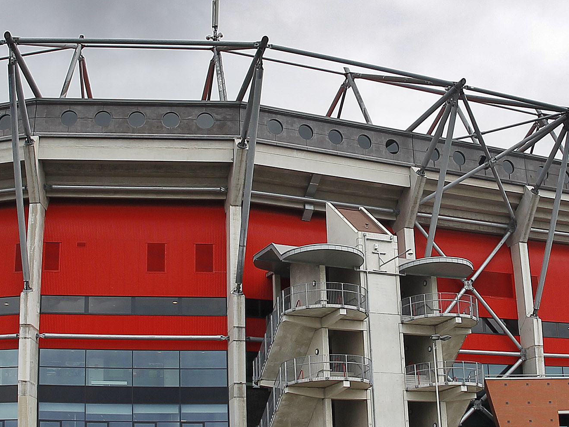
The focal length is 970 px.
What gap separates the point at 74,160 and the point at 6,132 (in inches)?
146

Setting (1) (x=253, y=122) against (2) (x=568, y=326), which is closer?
(1) (x=253, y=122)

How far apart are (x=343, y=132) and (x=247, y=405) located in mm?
14427

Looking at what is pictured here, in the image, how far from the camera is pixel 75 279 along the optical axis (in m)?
46.9

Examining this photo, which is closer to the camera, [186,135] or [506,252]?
[186,135]

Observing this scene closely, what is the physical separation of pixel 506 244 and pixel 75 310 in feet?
80.0

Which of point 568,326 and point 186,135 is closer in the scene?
point 186,135

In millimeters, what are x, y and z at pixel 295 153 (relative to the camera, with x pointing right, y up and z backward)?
(574, 2973, -47895)

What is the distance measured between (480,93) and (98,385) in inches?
941

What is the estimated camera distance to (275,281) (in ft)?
149

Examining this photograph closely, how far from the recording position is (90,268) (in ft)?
155

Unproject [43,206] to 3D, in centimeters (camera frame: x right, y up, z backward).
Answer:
(-1135, 34, -4681)

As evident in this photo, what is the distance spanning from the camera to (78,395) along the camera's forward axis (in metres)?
45.4

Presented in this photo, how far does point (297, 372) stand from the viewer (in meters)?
42.6

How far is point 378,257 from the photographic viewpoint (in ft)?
147

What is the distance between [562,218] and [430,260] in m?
14.8

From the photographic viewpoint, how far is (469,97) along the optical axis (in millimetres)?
49630

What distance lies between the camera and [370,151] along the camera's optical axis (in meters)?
50.2

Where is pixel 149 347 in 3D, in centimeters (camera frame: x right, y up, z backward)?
(-626, -623, -4633)

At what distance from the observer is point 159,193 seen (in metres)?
47.9

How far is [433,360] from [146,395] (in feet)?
43.8
